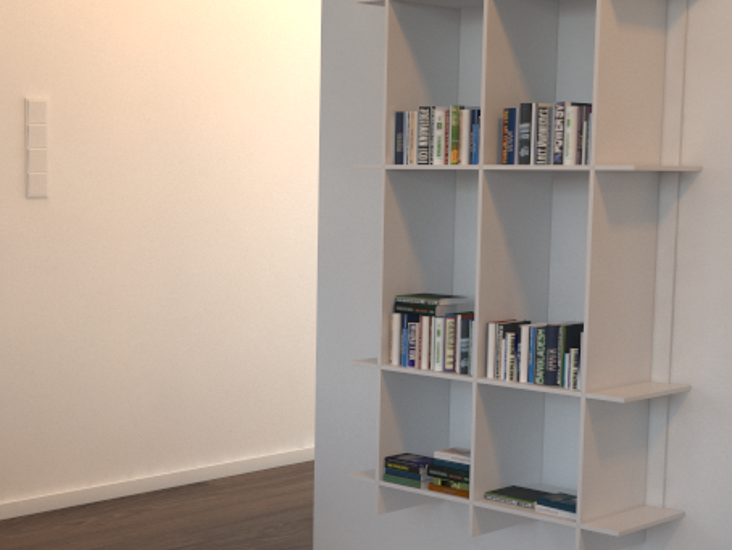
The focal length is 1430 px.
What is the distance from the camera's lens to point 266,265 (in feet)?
16.6

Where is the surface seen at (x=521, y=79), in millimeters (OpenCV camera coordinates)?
(290, -366, 2756)

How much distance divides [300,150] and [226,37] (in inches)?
20.5

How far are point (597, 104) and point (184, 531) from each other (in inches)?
85.3

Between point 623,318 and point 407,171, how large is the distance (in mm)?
544

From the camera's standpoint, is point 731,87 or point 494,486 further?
point 494,486

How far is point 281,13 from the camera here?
198 inches

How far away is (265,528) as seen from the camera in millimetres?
4238

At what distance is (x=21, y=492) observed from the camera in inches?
170

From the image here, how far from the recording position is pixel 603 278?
8.44ft

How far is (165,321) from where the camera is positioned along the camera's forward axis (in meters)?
4.71

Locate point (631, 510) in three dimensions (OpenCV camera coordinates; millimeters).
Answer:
(492, 440, 2688)

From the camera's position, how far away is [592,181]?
2529 mm

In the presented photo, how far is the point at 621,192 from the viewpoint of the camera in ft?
8.52

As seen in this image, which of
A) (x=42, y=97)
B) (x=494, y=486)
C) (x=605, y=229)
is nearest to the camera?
(x=605, y=229)

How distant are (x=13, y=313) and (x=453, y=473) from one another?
195 cm

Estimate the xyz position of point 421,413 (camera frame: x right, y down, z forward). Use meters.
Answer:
(0.11, 0.29, 2.98)

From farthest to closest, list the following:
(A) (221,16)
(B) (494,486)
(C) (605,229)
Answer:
1. (A) (221,16)
2. (B) (494,486)
3. (C) (605,229)

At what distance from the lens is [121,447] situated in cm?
460

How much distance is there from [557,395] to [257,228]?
7.55 ft

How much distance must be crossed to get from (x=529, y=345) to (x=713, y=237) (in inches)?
14.8

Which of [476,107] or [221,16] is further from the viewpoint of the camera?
[221,16]

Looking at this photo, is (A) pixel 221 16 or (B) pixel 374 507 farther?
(A) pixel 221 16
